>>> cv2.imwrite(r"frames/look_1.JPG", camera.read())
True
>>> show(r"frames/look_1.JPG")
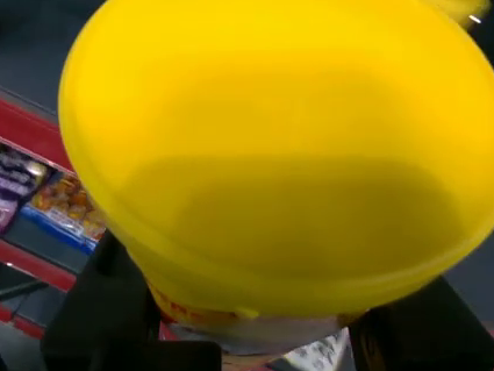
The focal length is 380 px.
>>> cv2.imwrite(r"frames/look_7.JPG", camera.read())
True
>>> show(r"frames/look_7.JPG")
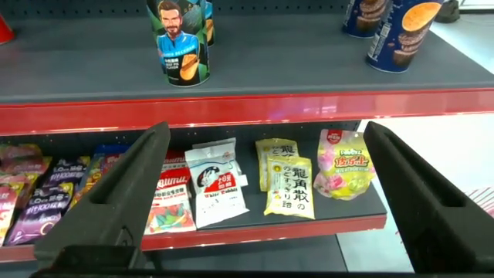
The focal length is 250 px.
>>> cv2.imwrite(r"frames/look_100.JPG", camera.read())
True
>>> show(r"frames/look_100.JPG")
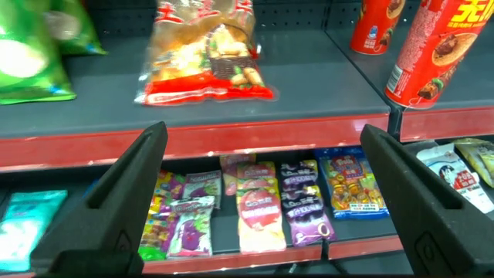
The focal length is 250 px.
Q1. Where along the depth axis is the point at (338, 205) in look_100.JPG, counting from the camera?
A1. 65.8 cm

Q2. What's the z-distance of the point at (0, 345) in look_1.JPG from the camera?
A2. 92.6 cm

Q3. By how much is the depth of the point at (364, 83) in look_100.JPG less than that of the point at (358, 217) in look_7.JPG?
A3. 30.3 cm

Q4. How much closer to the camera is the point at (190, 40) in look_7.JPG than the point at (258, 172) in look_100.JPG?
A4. 43.4 cm

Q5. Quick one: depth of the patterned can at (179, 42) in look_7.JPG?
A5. 30.4 cm

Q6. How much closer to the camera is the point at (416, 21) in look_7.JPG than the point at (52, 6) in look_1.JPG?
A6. 6.3 cm

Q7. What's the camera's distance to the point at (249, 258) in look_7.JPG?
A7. 96.9 cm

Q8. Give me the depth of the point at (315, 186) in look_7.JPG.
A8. 73.2 cm

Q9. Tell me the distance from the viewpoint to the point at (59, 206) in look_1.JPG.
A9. 67.5 cm

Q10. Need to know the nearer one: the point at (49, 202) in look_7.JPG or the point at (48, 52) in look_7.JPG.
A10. The point at (48, 52) in look_7.JPG

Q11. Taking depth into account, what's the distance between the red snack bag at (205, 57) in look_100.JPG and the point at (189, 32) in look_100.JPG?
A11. 4.5 cm

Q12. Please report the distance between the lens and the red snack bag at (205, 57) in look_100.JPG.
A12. 33.0 cm

